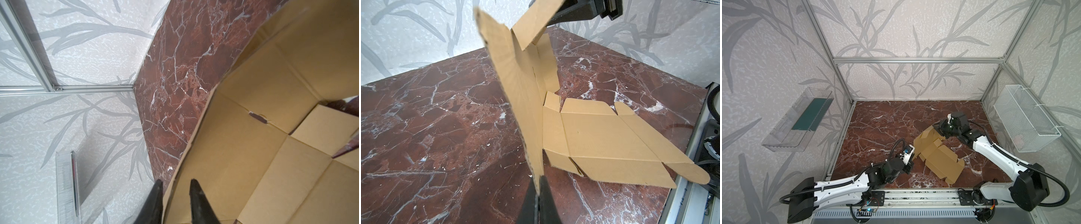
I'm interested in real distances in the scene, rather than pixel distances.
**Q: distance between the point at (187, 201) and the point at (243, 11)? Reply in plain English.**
About 29cm apart.

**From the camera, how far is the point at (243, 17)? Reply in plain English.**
22cm, roughly.

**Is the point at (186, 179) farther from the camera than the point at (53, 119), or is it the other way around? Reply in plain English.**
the point at (53, 119)

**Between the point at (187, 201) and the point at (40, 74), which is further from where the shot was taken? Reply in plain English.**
It's the point at (40, 74).

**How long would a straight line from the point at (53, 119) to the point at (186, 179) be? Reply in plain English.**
~79cm

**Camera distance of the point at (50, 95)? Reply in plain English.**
Approximately 63cm.

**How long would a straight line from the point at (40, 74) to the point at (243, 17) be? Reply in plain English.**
roughly 71cm

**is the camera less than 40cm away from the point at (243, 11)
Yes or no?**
Yes.

